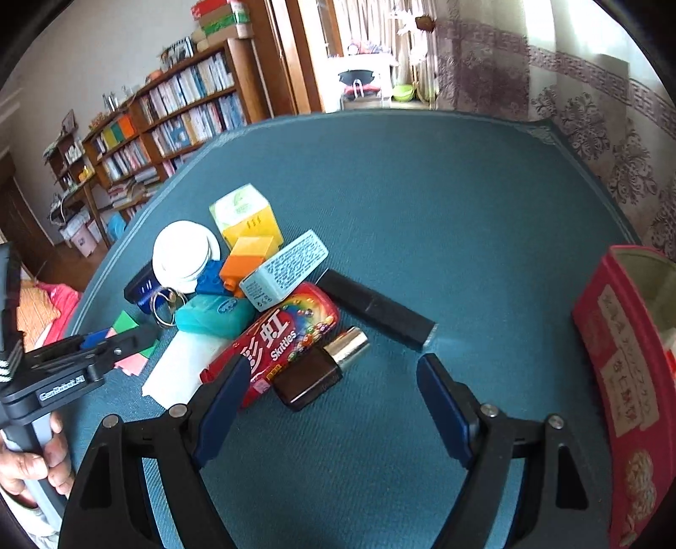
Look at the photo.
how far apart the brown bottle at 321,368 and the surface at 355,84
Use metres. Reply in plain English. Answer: distance from the brown bottle at 321,368 to the surface at 355,84 is roughly 3.142 metres
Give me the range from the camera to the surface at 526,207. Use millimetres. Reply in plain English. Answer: Seen from the camera, the surface at 526,207 lies at a depth of 196 millimetres.
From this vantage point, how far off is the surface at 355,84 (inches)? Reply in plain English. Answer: The depth of the surface at 355,84 is 87.8 inches.
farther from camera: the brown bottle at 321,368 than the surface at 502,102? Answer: No
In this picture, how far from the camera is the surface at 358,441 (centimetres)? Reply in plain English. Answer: Looking through the camera, the surface at 358,441 is about 11.6 centimetres away.
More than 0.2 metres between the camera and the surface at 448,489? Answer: No
